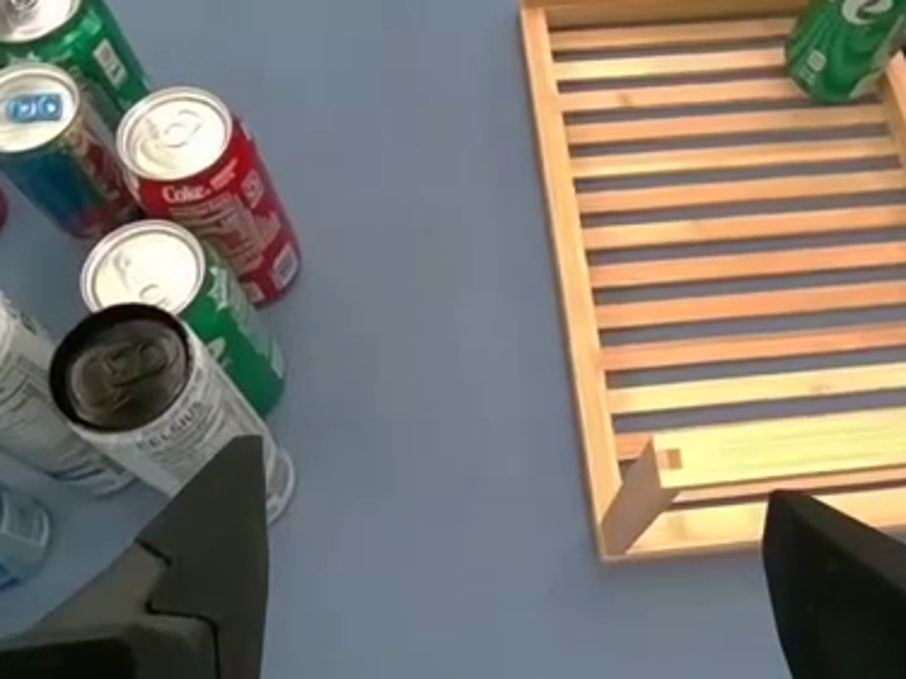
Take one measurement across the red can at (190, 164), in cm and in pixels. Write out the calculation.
Real size ≈ 12.2 cm
Edge pixels: (132, 106), (296, 270)
Size in the image = √((296 − 132)² + (270 − 106)²) = 232 px
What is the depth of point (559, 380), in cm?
45.6
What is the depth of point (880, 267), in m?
0.48
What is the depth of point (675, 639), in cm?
40.4
